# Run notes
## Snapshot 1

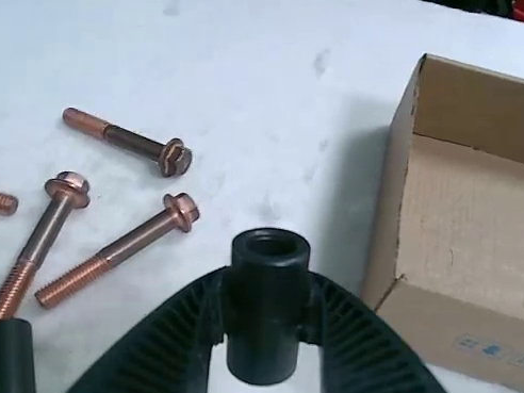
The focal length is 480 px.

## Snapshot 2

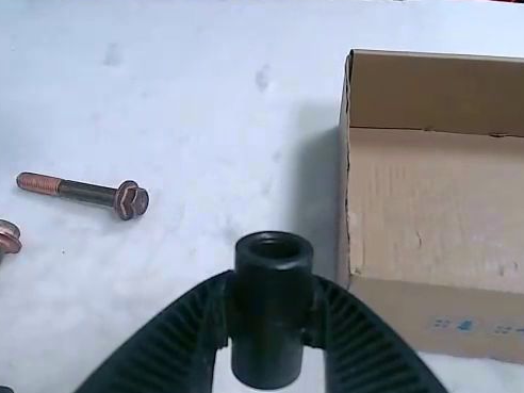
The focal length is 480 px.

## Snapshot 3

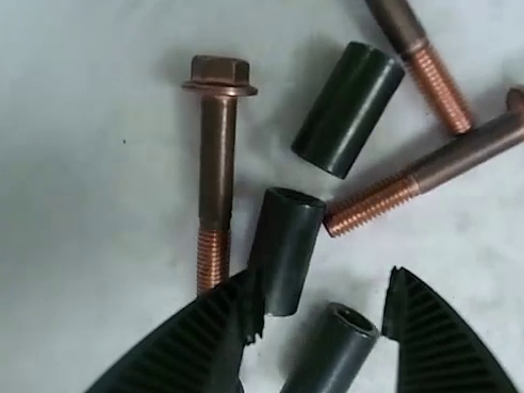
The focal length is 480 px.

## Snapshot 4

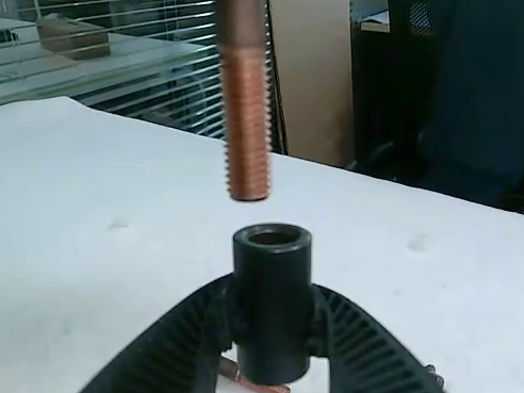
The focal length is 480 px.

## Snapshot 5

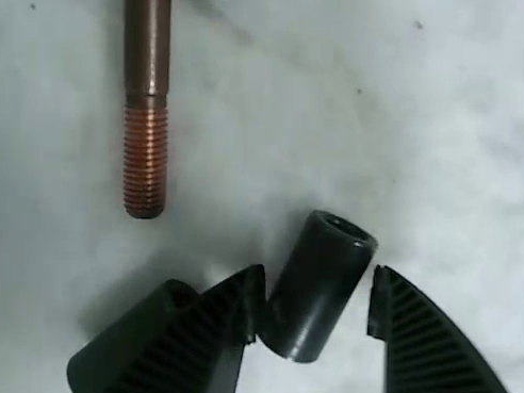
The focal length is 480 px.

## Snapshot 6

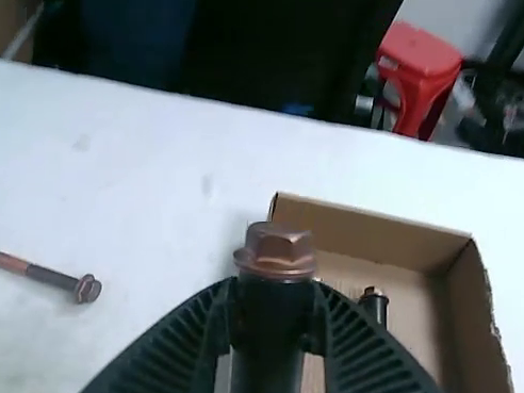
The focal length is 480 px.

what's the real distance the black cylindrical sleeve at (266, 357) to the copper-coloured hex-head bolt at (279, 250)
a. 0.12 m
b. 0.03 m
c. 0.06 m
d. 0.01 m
b.
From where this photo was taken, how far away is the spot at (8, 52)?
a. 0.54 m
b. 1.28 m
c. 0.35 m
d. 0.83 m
b.
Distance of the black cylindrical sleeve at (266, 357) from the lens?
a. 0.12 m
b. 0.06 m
a.
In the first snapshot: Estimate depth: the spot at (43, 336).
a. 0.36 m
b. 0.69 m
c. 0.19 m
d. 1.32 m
c.
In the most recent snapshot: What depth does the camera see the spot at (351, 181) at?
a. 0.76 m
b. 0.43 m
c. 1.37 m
b.
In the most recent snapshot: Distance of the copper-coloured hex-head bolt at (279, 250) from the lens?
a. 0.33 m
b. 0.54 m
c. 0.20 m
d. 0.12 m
d.
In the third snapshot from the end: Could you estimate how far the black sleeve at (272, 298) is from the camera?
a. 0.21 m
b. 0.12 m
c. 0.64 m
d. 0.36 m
b.
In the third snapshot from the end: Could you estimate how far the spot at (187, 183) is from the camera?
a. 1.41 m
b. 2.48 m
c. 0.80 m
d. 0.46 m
d.
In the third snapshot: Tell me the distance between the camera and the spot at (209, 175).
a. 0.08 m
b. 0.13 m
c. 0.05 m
b.
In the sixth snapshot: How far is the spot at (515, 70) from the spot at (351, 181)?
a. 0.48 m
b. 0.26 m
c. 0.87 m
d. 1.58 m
d.
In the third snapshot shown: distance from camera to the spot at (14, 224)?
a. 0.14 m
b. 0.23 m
a.
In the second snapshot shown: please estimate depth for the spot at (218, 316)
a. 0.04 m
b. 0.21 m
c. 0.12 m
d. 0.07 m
c.
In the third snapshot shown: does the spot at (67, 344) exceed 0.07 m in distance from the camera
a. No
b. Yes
b.
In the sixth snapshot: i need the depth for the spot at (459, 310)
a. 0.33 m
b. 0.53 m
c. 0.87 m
a.
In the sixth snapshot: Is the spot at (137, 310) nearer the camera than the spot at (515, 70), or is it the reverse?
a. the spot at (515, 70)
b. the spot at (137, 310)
b.
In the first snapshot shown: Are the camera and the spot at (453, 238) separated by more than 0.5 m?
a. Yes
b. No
b.
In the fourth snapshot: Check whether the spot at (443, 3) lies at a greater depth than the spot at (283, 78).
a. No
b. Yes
a.
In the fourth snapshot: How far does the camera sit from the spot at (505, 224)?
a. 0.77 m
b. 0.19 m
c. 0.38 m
c.
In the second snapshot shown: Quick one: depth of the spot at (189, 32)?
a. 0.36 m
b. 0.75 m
a.
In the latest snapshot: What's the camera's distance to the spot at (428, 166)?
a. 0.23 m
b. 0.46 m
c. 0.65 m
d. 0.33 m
b.
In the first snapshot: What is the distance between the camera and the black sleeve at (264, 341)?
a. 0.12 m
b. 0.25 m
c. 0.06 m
a.
